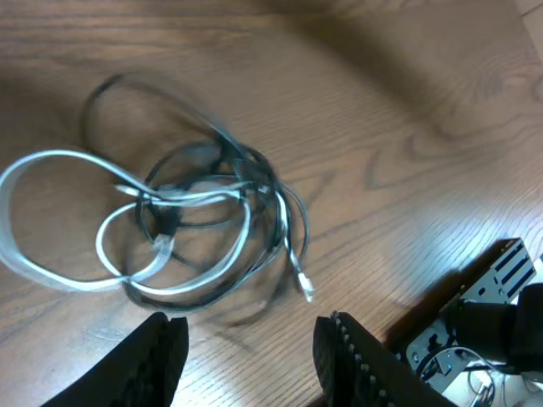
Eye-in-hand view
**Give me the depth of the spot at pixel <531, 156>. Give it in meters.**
It's about 0.668 m away.

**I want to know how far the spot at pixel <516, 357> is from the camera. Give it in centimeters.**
36.0 cm or so.

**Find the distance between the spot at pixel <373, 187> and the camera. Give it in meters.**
The depth is 0.462 m.

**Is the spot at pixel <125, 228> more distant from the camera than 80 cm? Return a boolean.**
false

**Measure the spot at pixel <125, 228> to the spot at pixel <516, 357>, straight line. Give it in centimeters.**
roughly 38.4 cm

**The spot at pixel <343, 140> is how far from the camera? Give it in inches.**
Close to 17.8 in.

